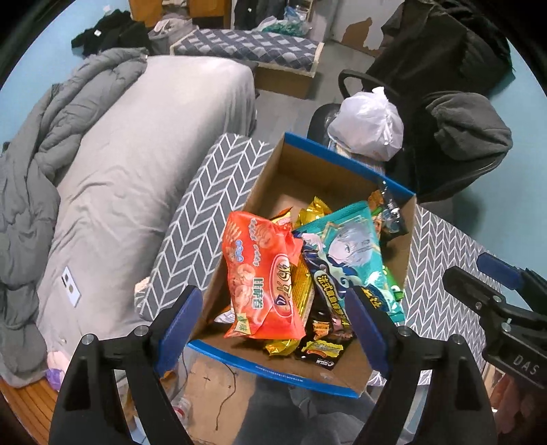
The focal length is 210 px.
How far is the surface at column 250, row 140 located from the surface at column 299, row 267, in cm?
27.1
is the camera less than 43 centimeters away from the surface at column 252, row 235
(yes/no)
Yes.
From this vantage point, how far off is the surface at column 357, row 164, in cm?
26.7
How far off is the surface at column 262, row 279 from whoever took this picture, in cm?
22.2
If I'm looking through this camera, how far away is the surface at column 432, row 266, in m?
0.352
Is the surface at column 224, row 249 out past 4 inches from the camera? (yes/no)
Yes.
